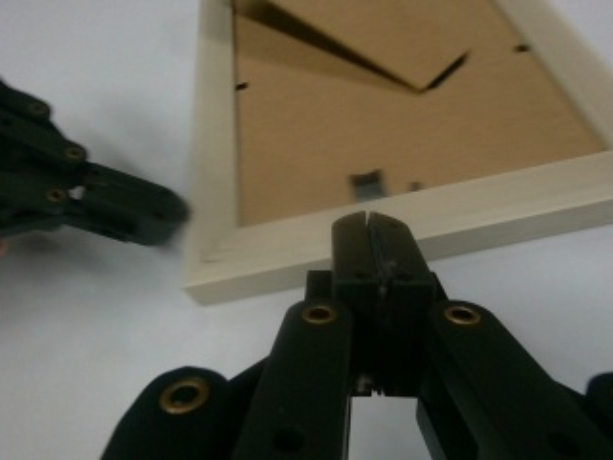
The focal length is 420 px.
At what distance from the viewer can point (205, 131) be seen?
0.715 ft

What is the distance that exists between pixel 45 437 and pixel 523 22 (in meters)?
0.297

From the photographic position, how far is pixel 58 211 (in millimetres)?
151

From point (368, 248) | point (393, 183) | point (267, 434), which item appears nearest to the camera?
point (267, 434)

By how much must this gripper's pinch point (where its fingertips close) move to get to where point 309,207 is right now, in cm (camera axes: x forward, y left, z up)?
(7.1, 1.2, 1.8)

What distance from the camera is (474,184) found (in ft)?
0.552

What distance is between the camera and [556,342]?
14.2 cm

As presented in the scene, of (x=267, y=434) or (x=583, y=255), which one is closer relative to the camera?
(x=267, y=434)

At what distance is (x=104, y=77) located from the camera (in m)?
0.296

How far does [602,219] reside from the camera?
160 millimetres

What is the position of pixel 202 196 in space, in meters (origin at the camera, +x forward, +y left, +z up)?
(0.191, 0.047, 0.015)

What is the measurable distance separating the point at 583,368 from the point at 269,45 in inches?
9.36

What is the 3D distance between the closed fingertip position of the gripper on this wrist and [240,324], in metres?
0.077

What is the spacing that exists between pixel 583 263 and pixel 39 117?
0.706 feet

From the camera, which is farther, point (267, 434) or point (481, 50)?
point (481, 50)

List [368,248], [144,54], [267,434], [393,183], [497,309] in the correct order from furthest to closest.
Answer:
[144,54] > [393,183] > [497,309] > [368,248] > [267,434]

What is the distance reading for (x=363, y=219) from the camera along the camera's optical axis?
0.361ft

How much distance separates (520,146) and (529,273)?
5.9cm

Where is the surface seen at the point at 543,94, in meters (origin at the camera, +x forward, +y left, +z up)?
(0.195, -0.114, 0.065)

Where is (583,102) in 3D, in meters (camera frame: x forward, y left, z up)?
(0.182, -0.125, 0.058)

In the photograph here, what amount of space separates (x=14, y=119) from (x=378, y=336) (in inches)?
5.90

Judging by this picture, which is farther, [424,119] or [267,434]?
[424,119]

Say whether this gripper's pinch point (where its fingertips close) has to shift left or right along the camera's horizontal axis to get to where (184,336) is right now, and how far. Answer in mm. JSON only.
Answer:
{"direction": "left", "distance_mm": 63}

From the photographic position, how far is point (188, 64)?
28.8 cm

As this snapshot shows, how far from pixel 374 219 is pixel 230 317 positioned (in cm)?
9.1

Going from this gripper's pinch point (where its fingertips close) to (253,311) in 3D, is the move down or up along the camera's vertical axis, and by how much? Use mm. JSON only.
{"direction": "down", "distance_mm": 25}

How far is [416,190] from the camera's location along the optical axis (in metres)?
0.178
